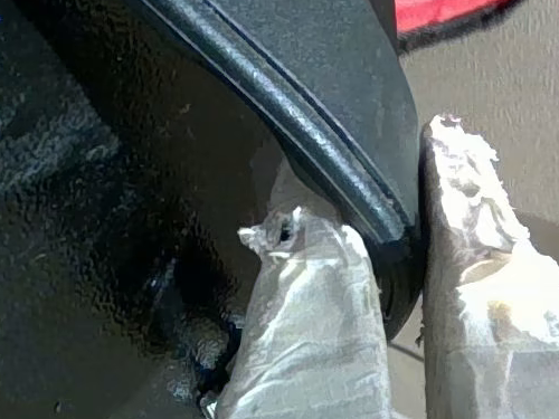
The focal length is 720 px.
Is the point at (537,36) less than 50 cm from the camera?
Yes
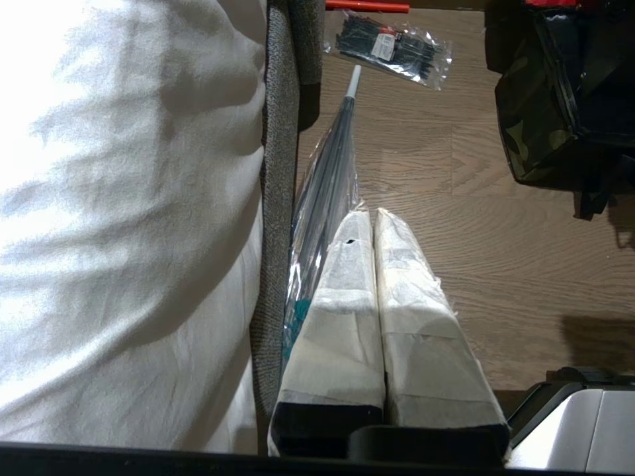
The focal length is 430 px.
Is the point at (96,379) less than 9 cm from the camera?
No
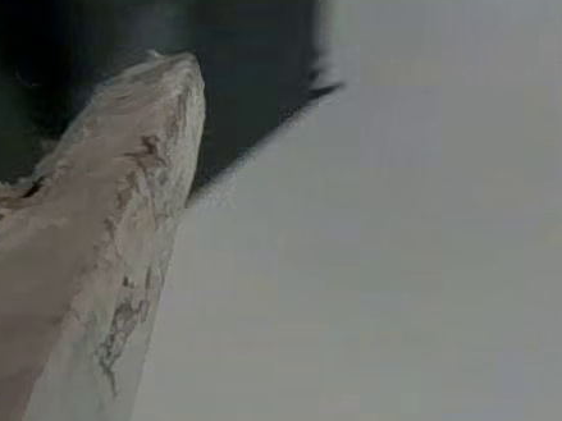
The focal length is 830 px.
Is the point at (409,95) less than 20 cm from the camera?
No
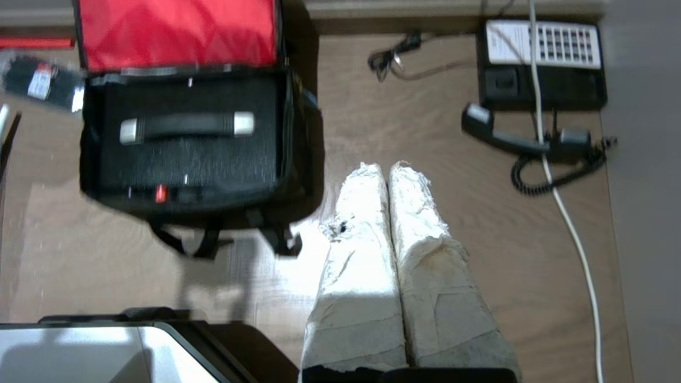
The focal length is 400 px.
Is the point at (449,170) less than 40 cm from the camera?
No
